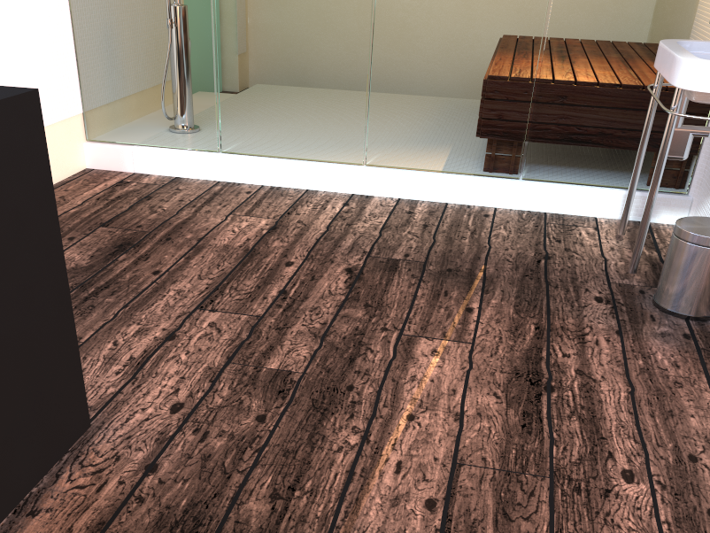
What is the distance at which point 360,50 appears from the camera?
11.0 ft

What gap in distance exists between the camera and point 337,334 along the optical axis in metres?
2.29

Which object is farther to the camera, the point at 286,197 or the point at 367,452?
the point at 286,197

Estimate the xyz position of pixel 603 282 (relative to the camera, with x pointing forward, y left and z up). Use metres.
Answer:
(2.74, -0.86, -0.06)

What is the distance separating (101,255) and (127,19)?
128 cm

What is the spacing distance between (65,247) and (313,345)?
1.16 m

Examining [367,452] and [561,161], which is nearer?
[367,452]

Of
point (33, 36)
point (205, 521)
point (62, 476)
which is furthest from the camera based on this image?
point (33, 36)

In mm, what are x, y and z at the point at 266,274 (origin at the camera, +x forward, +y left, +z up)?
(2678, 301, -29)

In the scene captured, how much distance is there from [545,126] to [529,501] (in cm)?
206

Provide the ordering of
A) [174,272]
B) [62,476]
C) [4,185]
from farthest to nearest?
1. [174,272]
2. [62,476]
3. [4,185]

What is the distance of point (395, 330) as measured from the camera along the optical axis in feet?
7.63

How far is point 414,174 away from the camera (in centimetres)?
351

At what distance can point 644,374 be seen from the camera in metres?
2.15

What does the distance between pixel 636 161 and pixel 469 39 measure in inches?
33.1

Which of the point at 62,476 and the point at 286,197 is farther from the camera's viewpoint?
the point at 286,197

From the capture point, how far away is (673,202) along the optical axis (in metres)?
3.33

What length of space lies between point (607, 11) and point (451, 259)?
117 cm

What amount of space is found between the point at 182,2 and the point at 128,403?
2.13 metres

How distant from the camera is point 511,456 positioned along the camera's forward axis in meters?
1.77

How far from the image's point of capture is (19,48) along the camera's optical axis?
321 centimetres

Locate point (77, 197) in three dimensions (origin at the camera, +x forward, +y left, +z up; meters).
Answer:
(3.38, 1.20, 0.29)

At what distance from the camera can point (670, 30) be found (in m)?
3.11
